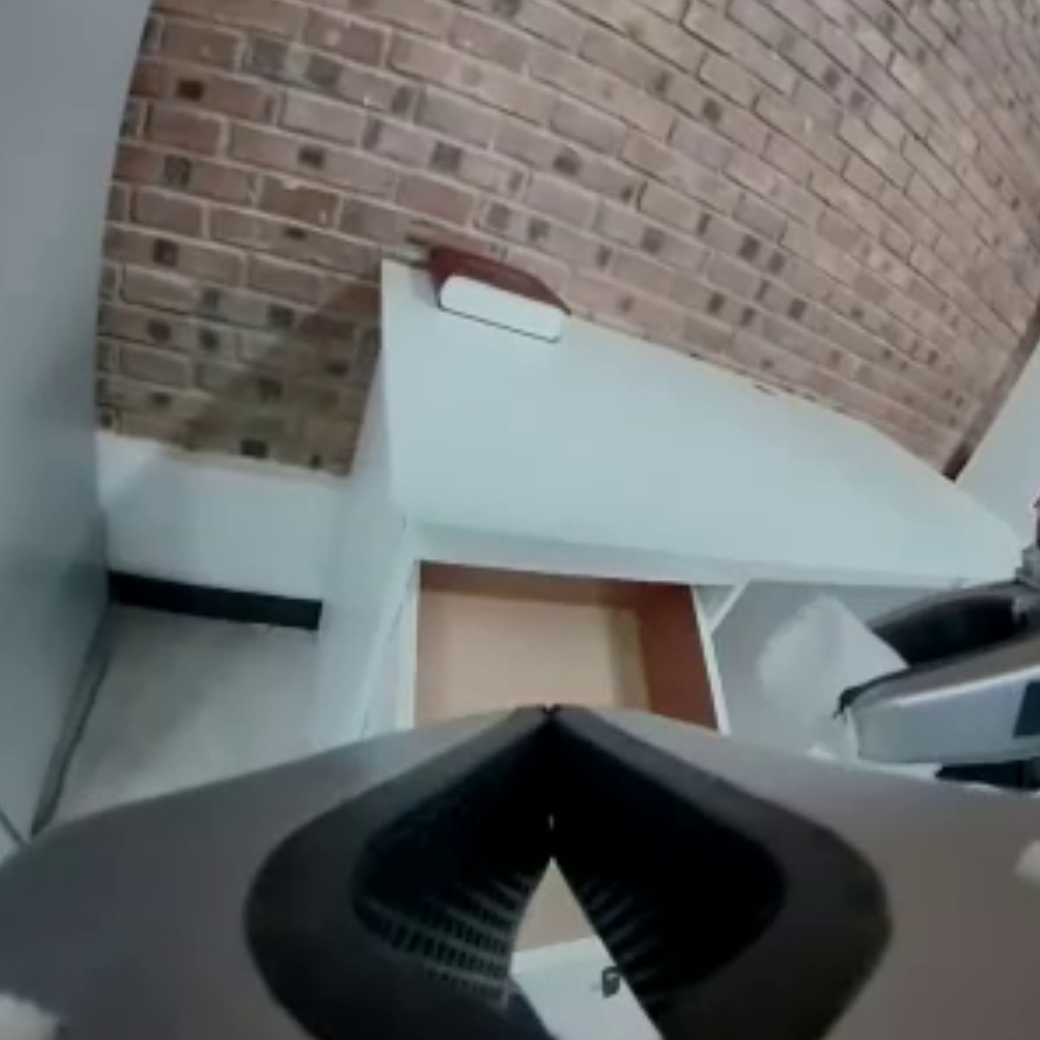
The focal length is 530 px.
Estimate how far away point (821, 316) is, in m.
1.04
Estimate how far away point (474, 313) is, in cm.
60.2
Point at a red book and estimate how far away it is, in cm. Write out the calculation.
Pixel: (488, 292)
Edge pixels: (433, 273), (564, 314)
Apparent span = √((564 - 433)² + (314 - 273)²) = 137 px
Real span ≈ 16.2 cm
Distance = focal length · real span / apparent span = 530 · 16.2 / 137 = 62.7 cm
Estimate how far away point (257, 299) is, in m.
0.72
